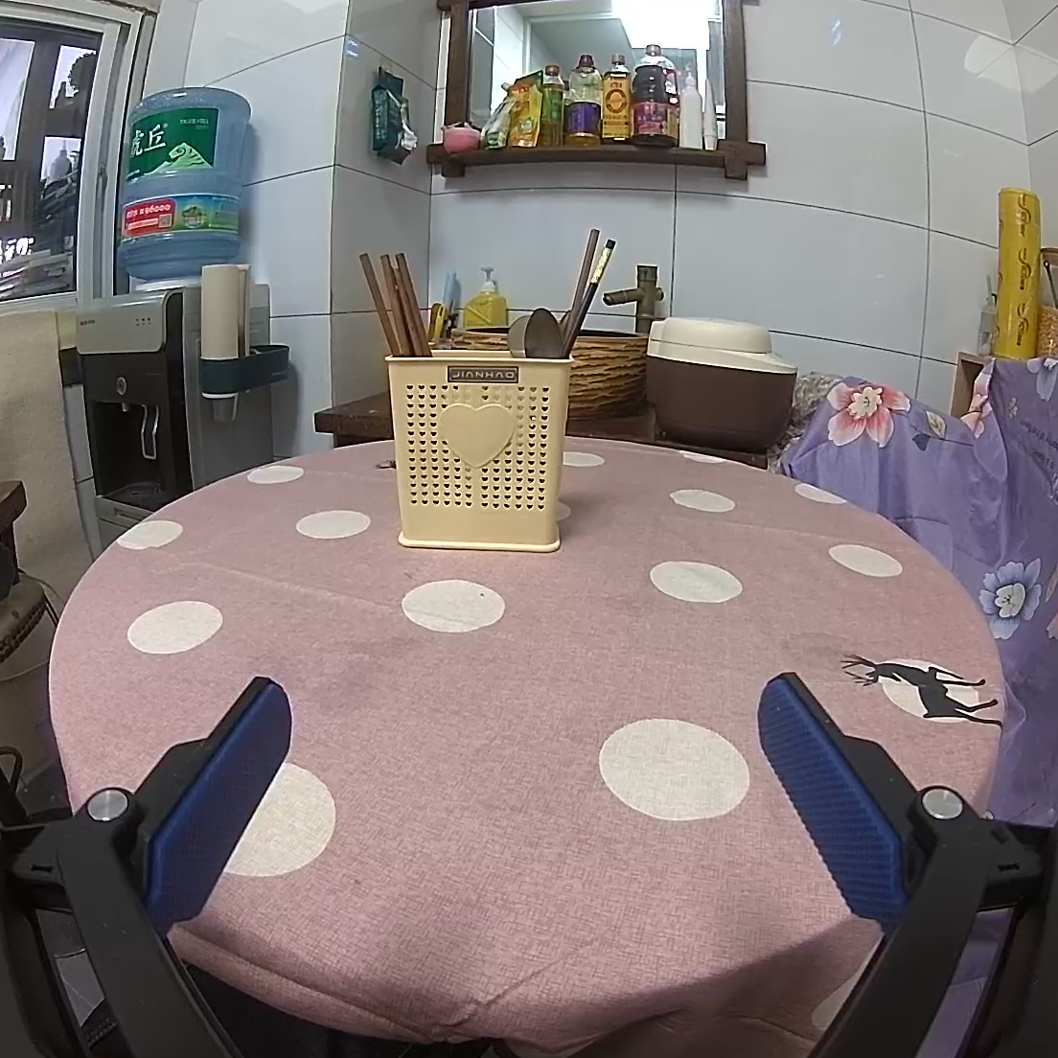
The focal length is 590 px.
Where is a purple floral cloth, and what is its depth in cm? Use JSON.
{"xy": [1027, 510], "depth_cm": 69.8}
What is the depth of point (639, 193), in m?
1.165
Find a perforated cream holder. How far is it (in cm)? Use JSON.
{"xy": [478, 423], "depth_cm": 44.3}
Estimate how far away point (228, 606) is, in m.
0.376
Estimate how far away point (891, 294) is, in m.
1.057
